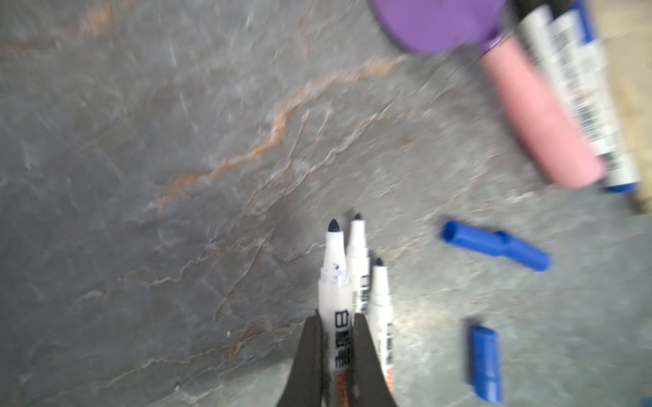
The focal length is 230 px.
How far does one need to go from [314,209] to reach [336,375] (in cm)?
7.7

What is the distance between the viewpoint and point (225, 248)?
0.13 m

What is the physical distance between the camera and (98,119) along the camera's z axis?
12.4 cm

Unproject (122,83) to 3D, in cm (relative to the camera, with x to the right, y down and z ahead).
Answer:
(-11.6, -6.1, 12.7)

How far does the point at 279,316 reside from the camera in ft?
0.42

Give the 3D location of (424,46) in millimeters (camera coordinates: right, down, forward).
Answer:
(58, -89, 142)

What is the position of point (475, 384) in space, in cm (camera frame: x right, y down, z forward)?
(8.6, 10.2, 13.5)

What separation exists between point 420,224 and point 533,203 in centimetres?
8.6

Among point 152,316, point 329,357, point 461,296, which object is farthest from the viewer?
point 461,296

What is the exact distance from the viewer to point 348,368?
0.08 meters

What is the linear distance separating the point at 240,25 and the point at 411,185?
141 millimetres

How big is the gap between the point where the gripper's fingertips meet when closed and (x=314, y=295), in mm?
38

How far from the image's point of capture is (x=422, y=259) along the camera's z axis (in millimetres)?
143

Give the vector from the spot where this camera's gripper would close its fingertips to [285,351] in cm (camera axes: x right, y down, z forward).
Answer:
(-2.4, 2.7, 3.2)

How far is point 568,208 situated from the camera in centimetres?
16.4

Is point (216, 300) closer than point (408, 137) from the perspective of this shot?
Yes

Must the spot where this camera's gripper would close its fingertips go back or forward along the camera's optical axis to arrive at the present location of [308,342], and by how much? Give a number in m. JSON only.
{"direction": "back", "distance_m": 0.017}

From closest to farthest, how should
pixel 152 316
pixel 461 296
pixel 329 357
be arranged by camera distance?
pixel 329 357, pixel 152 316, pixel 461 296

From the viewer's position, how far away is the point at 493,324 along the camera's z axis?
0.481ft

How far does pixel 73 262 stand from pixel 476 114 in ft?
0.82

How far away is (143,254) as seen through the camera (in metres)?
0.12

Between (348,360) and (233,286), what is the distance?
0.241 ft

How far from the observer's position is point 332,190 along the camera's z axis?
5.47 inches

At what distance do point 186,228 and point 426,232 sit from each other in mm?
141

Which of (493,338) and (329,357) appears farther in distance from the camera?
(493,338)

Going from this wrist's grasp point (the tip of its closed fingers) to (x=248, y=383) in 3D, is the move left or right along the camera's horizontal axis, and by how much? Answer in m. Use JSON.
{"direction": "left", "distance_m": 0.043}
